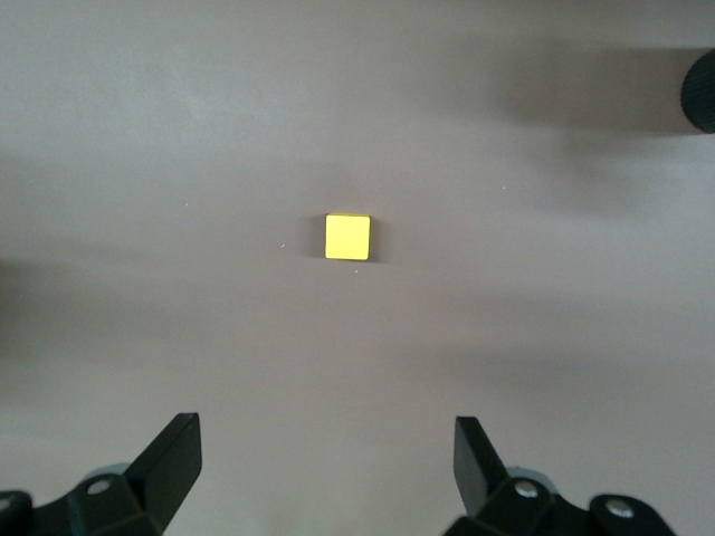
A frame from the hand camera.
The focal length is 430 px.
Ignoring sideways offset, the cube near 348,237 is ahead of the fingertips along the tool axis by 0.348m.
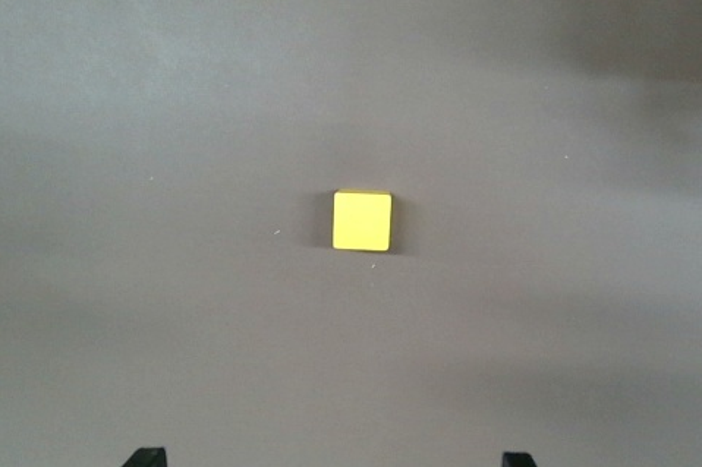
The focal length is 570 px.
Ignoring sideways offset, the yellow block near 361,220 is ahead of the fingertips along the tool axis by 0.349m.
